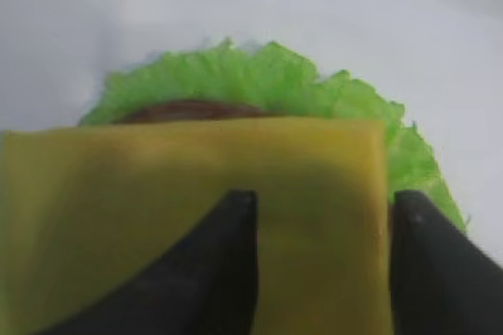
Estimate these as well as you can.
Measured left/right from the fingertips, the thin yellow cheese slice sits 4.8 centimeters to the left.
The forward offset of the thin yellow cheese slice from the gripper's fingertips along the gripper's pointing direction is 1.2 centimeters.
